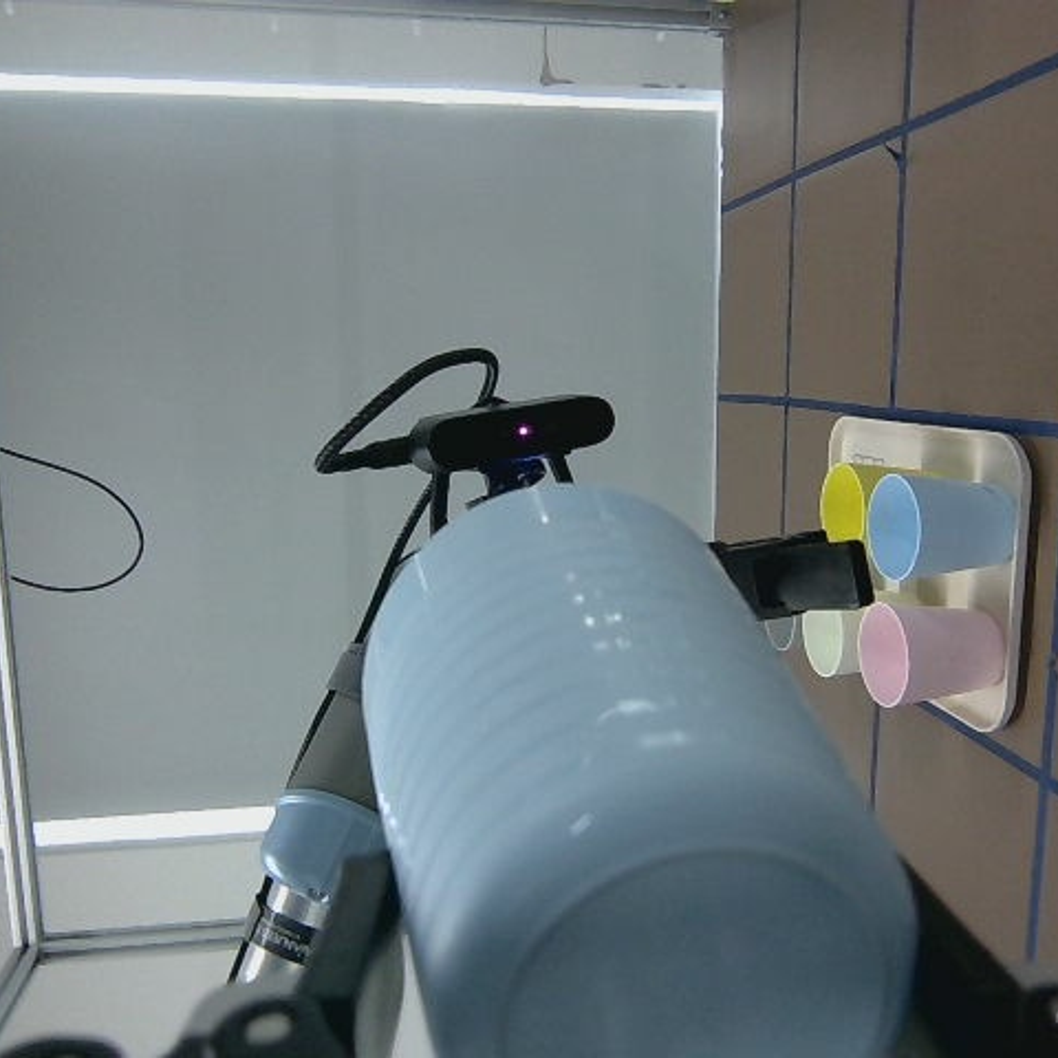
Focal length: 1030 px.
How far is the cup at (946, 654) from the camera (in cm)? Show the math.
Real size ~ 10.1 cm
Opposite edges: (858, 654), (1003, 654)
Apparent size = 1003 - 858 = 145 px
Distance from the camera = focal length * real size / apparent size = 1030 * 10.1 / 145 = 71.7 cm
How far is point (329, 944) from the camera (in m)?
0.126
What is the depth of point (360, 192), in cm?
217.7
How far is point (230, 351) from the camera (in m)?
2.199
